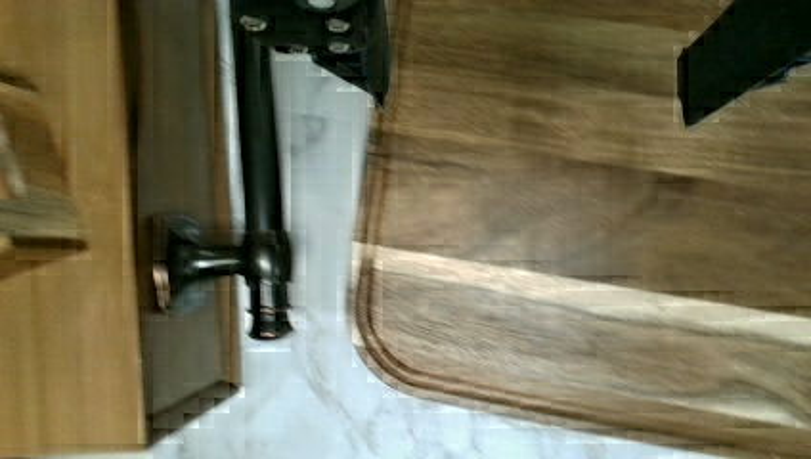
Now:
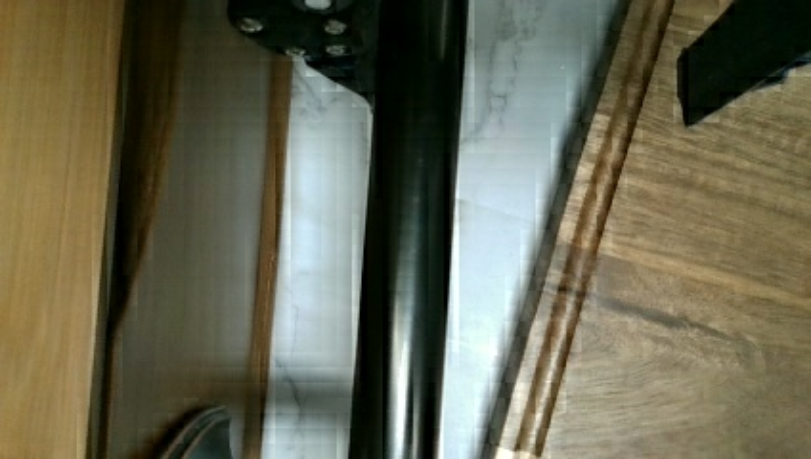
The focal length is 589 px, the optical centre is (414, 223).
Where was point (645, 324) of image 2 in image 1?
[423, 167]
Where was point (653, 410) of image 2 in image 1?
[432, 211]
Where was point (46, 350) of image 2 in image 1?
[111, 156]
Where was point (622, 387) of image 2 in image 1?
[414, 202]
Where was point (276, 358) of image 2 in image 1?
[234, 218]
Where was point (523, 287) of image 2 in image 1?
[362, 160]
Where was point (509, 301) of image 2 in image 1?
[355, 169]
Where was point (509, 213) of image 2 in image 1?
[349, 121]
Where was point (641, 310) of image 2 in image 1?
[420, 160]
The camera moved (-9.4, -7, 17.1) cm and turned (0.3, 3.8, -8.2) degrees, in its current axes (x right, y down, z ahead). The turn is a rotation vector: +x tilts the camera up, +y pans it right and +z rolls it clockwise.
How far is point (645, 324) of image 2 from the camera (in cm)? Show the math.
Match in image 1: (423, 167)
Lens distortion: small
With the camera's turn undone = (423, 167) rotated by (-0.3, -3.8, 8.2) degrees = (392, 169)
Shift in x = 392 - 645 = -253 px
Pixels from centre = 392 - 414 = -22 px
Depth = (focal length × move right - pixels from centre × move ahead) / shift = (589 × (-9.4) - (-22) × 17.1) / (-253) = (-5536.6 - (-376.2)) / (-253) = -5160.4 / (-253) = 20.4 cm
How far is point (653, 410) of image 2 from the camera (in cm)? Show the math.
Match in image 1: (432, 211)
Lens distortion: small
With the camera's turn undone = (432, 211) rotated by (-0.3, -3.8, 8.2) degrees = (394, 214)
Shift in x = 394 - 653 = -259 px
Pixels from centre = 394 - 414 = -20 px
Depth = (focal length × move right - pixels from centre × move ahead) / shift = (589 × (-9.4) - (-20) × 17.1) / (-259) = (-5536.6 - (-342)) / (-259) = -5194.6 / (-259) = 20.1 cm
